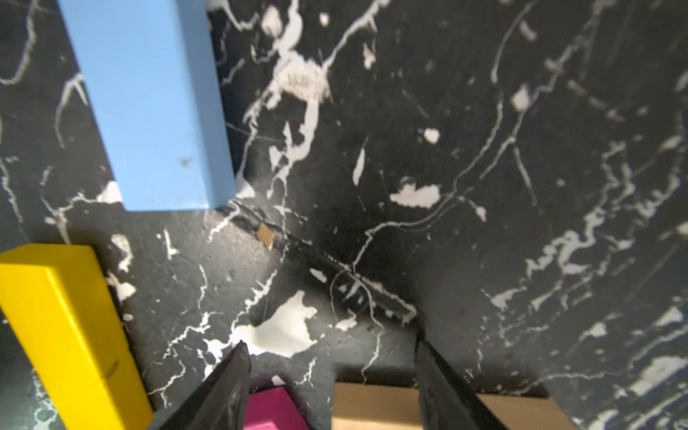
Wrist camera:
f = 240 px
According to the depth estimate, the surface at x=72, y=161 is 83mm from the camera.
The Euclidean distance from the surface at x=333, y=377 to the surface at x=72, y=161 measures 124mm.
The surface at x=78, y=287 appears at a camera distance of 88mm.
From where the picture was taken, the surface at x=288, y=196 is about 80mm away.
